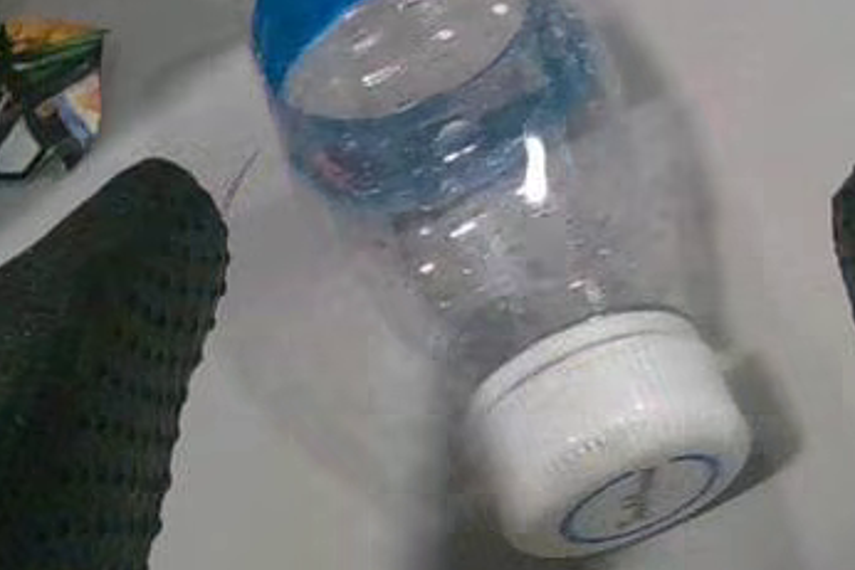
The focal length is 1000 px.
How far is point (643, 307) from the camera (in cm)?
12.1
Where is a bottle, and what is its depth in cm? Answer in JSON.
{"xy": [443, 99], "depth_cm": 14.2}
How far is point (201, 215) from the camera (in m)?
0.095
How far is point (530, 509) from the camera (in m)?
0.110
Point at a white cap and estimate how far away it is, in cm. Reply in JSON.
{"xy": [609, 433], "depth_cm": 10.8}
